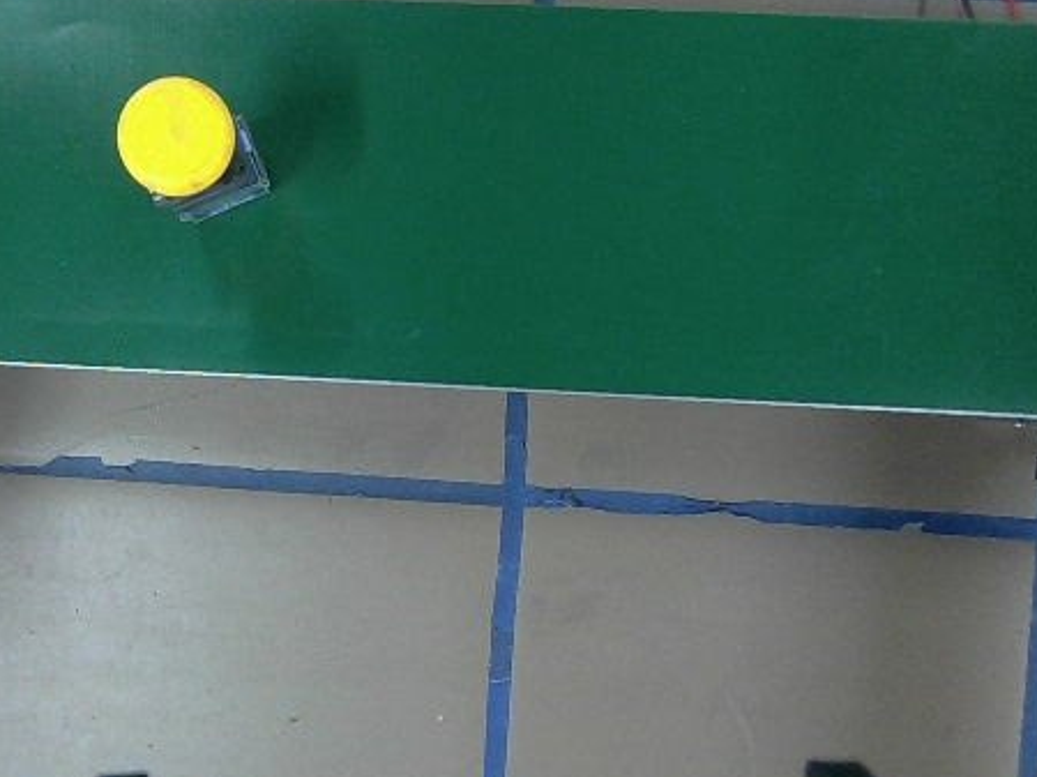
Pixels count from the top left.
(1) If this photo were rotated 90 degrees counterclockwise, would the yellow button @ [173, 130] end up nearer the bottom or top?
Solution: bottom
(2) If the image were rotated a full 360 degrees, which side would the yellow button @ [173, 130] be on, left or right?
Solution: left
